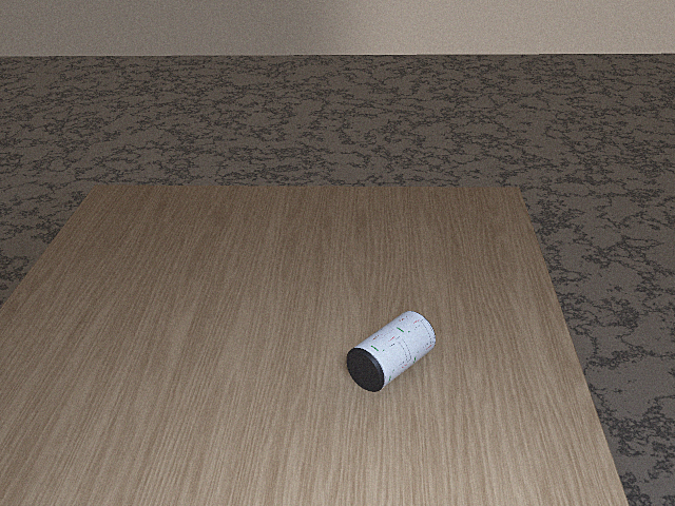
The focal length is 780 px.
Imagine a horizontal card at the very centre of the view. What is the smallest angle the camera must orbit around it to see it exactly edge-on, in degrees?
30 degrees
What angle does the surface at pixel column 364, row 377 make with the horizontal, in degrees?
90 degrees
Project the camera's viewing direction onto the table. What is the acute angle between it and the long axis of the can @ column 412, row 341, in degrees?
43 degrees
